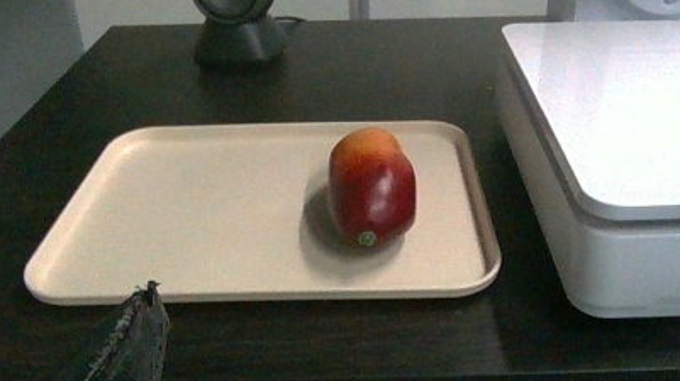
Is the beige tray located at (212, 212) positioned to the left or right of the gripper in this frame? left
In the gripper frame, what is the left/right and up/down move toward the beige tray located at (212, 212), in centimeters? left by 12.9, then down by 21.2
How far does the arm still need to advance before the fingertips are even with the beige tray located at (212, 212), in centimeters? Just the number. 33.6
